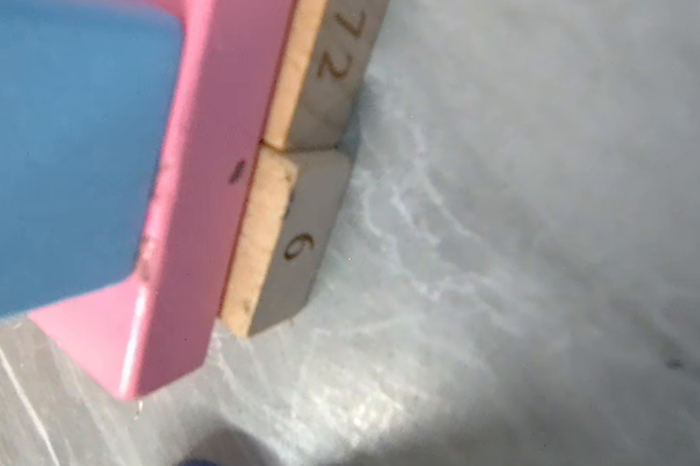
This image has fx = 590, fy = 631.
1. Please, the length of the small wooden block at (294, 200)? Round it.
In the real world, the longest dimension of the small wooden block at (294, 200) is about 1 inch.
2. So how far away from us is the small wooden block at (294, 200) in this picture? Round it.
Seen from the camera, the small wooden block at (294, 200) lies at a depth of 3 inches.
